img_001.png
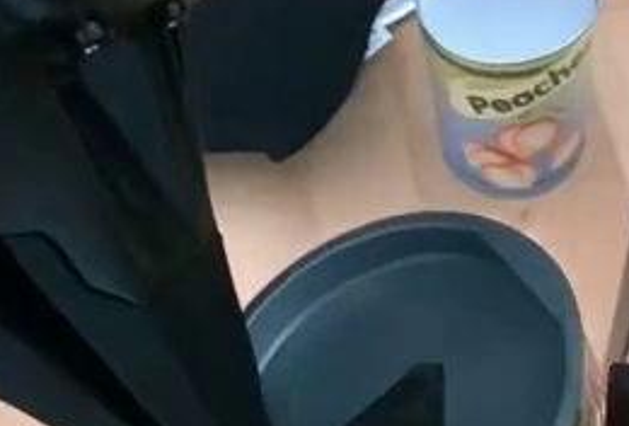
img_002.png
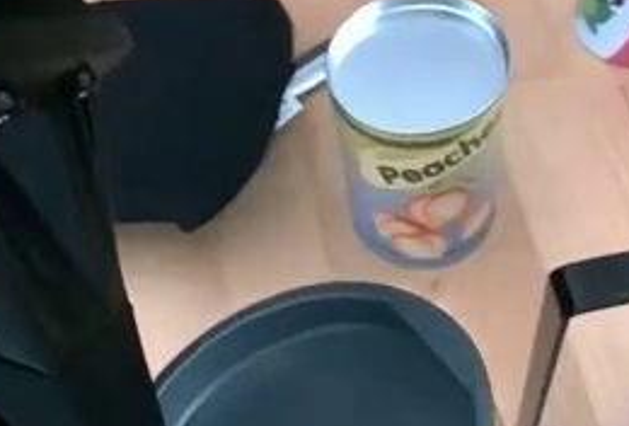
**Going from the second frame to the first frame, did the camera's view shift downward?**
yes

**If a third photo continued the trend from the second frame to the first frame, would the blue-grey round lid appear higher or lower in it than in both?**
higher

